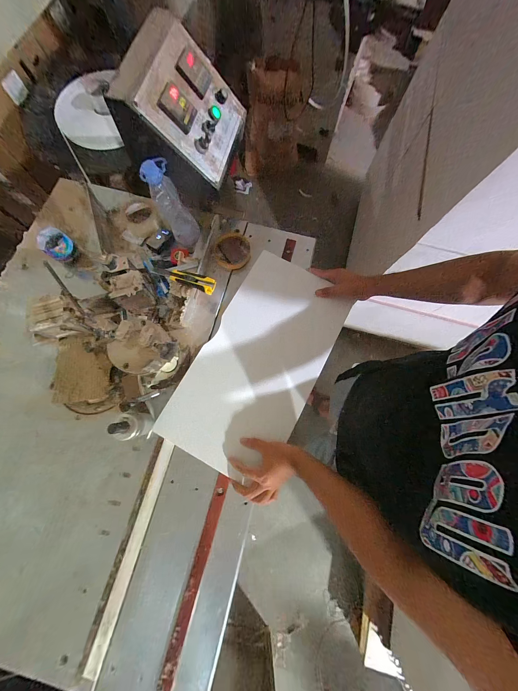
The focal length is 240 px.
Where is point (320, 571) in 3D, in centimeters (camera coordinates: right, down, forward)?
(30.1, 111.3, 116.9)

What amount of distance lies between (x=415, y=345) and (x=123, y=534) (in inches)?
59.21

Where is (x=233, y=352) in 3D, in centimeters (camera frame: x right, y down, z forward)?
(-6.5, 1.8, 61.3)

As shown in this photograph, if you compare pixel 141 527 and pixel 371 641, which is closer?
pixel 141 527

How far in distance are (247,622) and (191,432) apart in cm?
120.0

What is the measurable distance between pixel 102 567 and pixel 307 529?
104.9 centimetres

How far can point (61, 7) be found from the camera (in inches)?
43.78

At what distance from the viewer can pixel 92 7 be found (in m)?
1.083

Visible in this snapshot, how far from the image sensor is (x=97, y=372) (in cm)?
62.0

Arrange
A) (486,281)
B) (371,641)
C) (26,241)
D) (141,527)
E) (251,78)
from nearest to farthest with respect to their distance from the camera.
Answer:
1. (486,281)
2. (141,527)
3. (26,241)
4. (371,641)
5. (251,78)

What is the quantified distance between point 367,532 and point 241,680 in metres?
1.188

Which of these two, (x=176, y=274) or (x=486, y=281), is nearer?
(x=486, y=281)

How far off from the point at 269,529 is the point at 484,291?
135.2cm

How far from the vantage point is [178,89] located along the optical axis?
0.540 metres

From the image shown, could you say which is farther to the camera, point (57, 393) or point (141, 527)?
point (57, 393)

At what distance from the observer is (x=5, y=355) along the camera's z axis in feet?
2.092

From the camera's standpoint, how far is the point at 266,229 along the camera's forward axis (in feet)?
2.410

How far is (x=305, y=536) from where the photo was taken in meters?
1.223

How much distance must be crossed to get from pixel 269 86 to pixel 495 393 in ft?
7.501

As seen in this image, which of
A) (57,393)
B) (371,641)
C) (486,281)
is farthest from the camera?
(371,641)

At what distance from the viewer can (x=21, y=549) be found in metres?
0.520

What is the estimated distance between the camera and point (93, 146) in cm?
84.7

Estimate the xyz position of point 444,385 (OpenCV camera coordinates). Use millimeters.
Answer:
(219, 48, 280)
